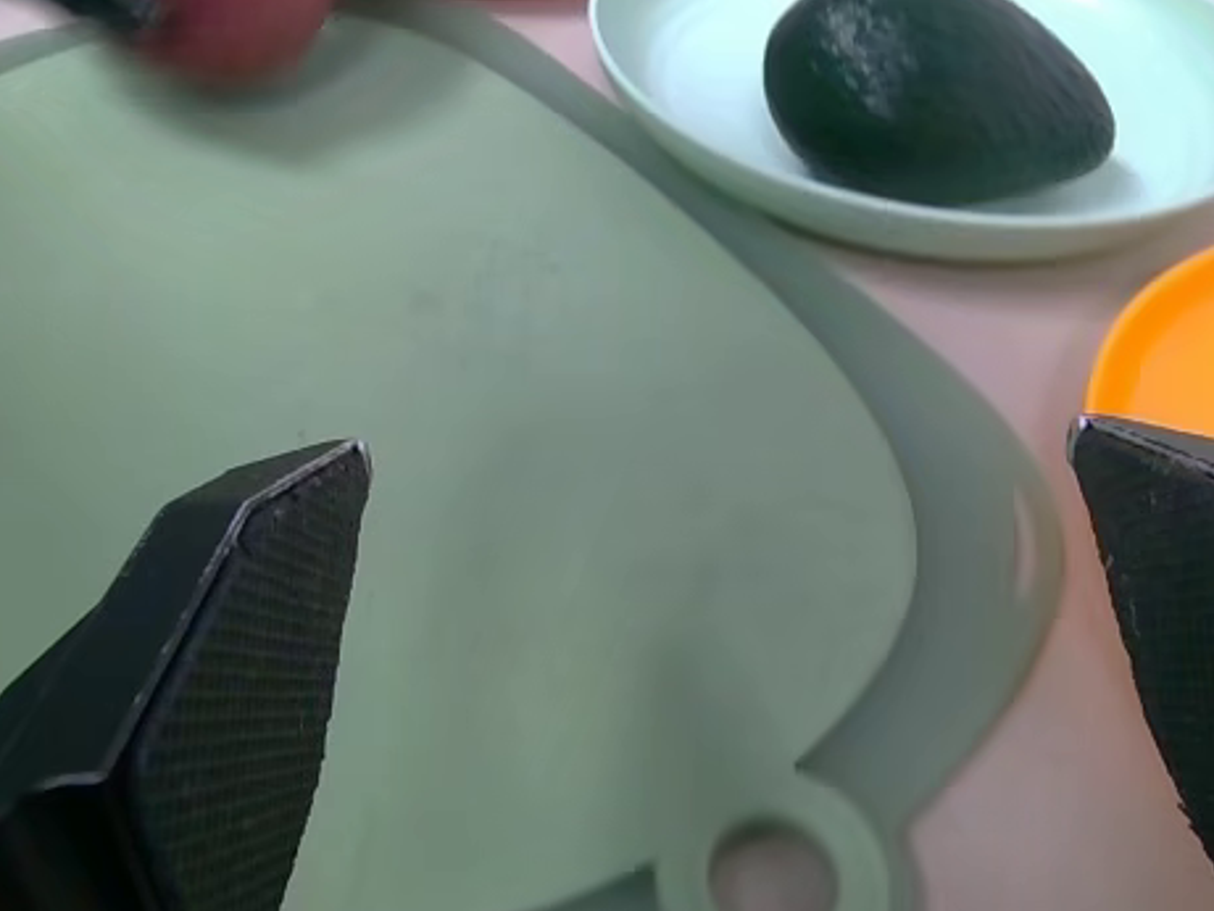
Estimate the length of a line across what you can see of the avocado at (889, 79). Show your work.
Real span: about 8.4 cm
Edges: (764, 59), (1112, 117)
Apparent span = sqrt((1112 - 764)^2 + (117 - 59)^2) = 353 px
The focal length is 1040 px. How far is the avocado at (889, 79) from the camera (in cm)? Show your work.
Distance from the camera = focal length * real span / apparent span = 1040 * 8.4 / 353 = 24.7 cm
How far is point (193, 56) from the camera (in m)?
0.26
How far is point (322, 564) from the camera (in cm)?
8.8
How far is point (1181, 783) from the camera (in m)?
0.08
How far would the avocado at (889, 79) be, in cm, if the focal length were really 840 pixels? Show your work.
Distance from the camera = focal length * real span / apparent span = 840 * 8.4 / 353 = 20.0 cm
